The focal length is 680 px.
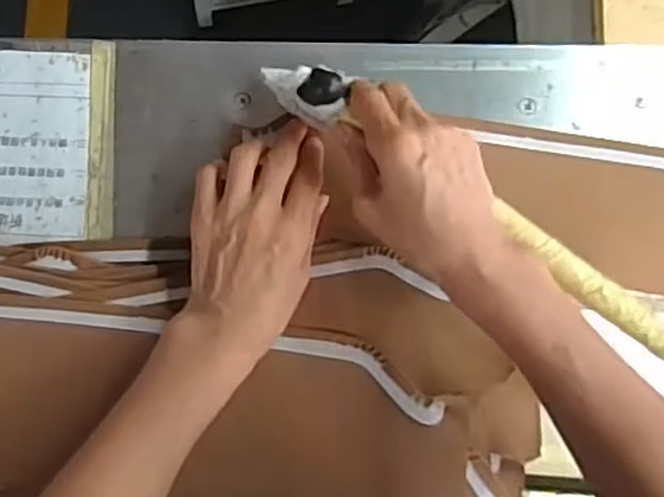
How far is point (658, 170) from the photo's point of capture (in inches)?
20.96

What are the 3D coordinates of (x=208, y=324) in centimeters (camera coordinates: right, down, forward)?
(-7.7, 4.5, 42.0)

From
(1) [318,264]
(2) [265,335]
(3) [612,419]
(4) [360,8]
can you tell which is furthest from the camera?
(4) [360,8]

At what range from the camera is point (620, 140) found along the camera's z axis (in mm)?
532

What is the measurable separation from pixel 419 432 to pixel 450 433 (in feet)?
0.058

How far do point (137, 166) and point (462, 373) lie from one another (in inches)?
9.70

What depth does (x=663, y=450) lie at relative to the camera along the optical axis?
0.381 meters

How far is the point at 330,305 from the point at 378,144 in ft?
0.391

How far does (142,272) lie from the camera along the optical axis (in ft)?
1.500

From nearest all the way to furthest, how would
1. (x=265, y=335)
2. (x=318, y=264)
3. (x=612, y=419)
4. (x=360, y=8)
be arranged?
(x=612, y=419)
(x=265, y=335)
(x=318, y=264)
(x=360, y=8)

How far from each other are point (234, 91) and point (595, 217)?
260 millimetres

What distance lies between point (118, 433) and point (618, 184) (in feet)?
1.212

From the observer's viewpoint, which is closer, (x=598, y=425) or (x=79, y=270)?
(x=598, y=425)

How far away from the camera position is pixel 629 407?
15.15 inches

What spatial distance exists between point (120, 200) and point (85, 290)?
0.222ft

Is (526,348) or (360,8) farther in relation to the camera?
(360,8)

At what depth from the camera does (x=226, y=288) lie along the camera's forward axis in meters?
0.422

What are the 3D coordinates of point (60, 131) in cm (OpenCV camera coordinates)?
(-19.3, -8.0, 45.5)

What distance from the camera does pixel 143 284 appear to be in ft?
1.490

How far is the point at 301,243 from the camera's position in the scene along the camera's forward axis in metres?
0.437

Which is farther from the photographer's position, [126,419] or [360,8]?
[360,8]

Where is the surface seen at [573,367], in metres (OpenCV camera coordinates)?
(0.108, 0.052, 0.389)

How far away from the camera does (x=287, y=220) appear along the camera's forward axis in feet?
1.412
